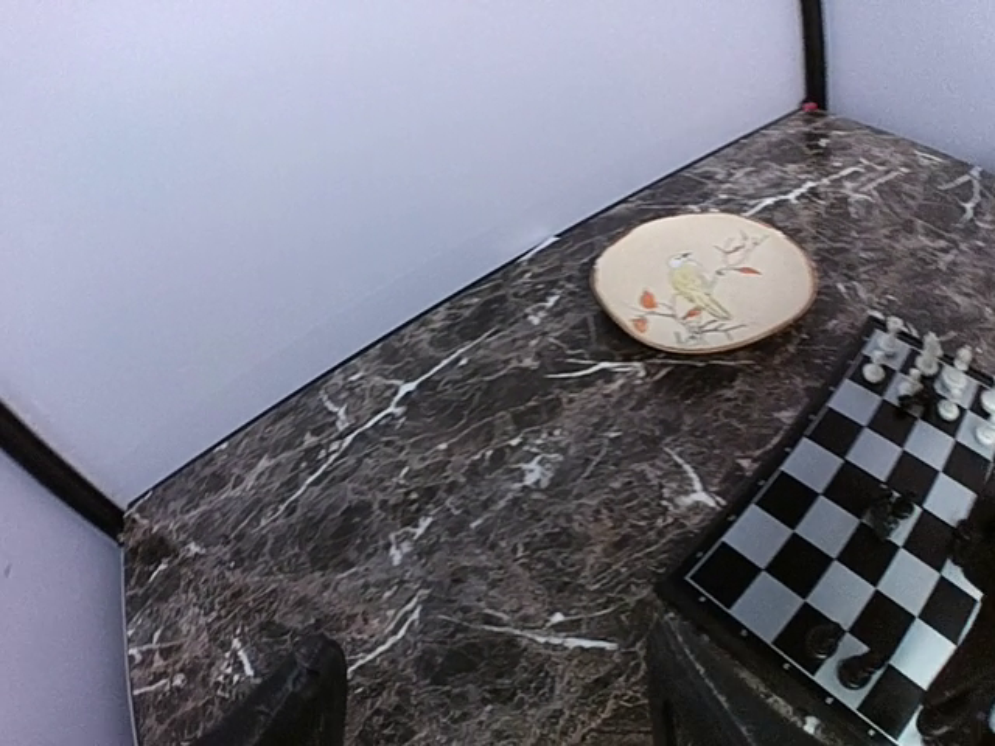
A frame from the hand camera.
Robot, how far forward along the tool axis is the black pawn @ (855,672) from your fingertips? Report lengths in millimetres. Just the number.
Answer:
58
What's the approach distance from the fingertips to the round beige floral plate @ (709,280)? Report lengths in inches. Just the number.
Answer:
15.0
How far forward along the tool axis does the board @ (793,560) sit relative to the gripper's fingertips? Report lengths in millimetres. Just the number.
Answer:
132
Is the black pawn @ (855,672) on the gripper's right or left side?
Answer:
right
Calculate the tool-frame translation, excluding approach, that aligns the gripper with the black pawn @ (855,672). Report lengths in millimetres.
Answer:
187 to the right, 132 down
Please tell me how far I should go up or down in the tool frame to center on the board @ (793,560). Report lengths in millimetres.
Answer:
115 down
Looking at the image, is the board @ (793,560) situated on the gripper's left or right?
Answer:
right
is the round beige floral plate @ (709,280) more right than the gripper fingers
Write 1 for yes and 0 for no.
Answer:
1
